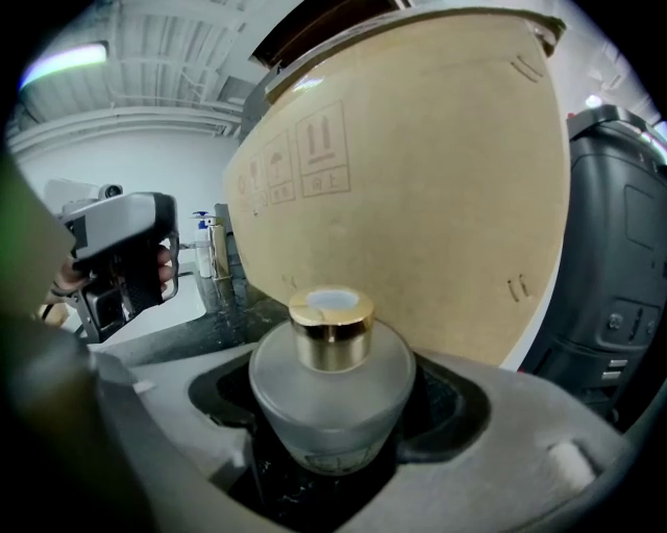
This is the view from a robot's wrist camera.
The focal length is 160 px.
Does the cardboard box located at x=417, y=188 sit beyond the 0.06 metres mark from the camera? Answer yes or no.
yes
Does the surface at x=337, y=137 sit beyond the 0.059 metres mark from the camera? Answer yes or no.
yes
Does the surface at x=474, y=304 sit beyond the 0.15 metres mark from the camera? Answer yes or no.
no
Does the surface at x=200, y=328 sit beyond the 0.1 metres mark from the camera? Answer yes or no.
yes
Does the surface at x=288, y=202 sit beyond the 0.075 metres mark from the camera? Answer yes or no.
yes
